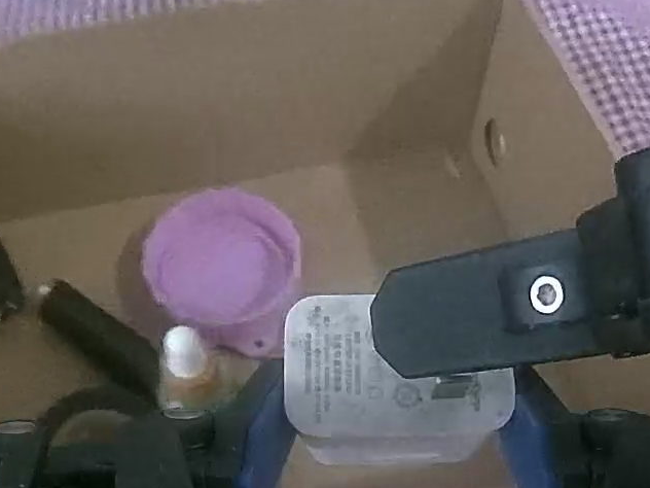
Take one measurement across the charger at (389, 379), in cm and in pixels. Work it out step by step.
Actual span ~ 3.8 cm
Endpoints: (284, 379), (512, 379)
Apparent span = 512 - 284 = 228 px
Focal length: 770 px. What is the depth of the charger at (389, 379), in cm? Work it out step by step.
Distance from the camera = focal length * actual span / apparent span = 770 * 3.8 / 228 = 12.8 cm
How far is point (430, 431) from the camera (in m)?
0.121
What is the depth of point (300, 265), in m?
0.328
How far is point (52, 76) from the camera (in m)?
0.300
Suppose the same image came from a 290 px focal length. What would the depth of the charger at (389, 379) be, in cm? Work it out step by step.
Distance from the camera = focal length * actual span / apparent span = 290 * 3.8 / 228 = 4.8 cm
